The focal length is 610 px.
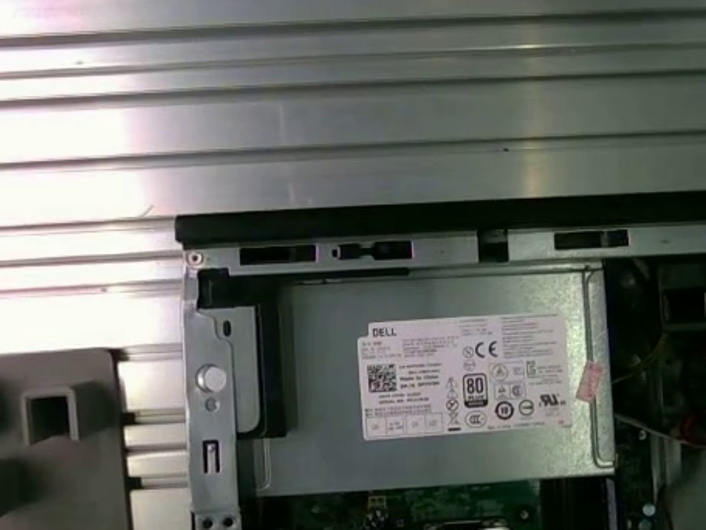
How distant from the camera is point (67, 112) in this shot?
14.98 inches

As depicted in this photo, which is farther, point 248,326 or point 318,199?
point 318,199

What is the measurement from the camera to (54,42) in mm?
384

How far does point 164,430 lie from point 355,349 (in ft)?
0.646

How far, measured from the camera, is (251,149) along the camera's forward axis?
38.6 centimetres

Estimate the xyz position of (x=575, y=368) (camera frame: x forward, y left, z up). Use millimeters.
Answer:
(228, -82, -38)

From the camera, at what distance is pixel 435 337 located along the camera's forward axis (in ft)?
0.738

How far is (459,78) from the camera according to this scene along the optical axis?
40.1cm

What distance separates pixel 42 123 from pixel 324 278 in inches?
10.22

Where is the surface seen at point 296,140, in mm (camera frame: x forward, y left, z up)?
(389, 36, 77)

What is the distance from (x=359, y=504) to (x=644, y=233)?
0.221 metres

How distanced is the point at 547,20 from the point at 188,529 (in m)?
0.392

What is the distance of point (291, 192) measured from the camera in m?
0.385

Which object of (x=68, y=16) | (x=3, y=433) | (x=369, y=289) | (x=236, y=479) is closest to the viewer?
(x=236, y=479)

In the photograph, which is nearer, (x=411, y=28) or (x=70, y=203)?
(x=70, y=203)

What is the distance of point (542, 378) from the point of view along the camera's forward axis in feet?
0.743

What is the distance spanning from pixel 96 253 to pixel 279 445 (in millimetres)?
218

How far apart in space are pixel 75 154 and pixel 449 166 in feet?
0.771

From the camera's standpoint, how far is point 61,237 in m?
0.372

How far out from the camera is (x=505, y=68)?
0.404 m

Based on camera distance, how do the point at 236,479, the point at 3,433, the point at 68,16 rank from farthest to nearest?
1. the point at 68,16
2. the point at 3,433
3. the point at 236,479

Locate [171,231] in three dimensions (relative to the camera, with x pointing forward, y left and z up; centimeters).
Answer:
(37.7, 11.3, 2.0)

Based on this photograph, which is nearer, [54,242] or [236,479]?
[236,479]
